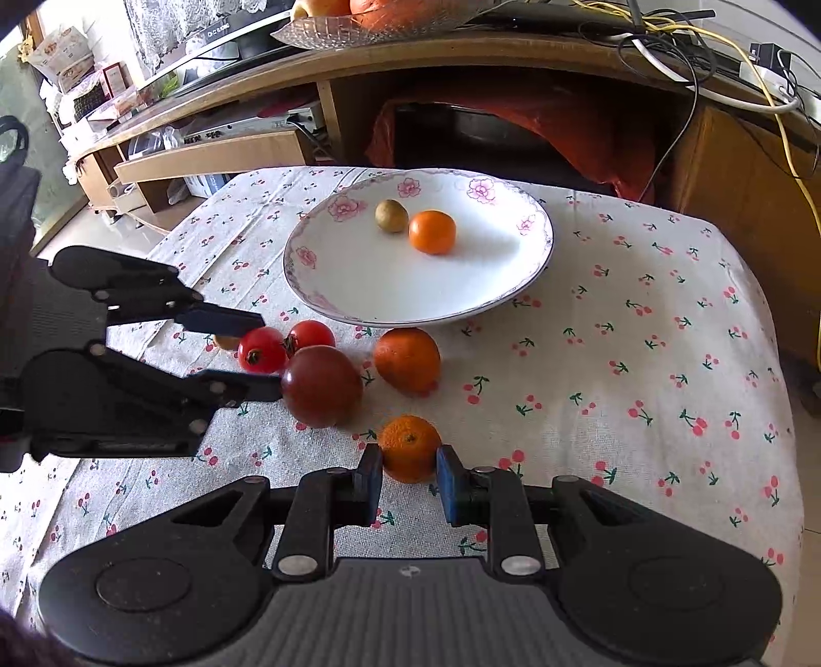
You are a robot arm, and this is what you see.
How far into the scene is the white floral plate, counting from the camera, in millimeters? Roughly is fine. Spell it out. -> Two hundred sixty millimetres
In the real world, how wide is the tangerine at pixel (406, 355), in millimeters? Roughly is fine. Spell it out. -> Thirty-four millimetres
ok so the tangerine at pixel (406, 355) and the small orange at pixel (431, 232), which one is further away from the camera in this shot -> The small orange
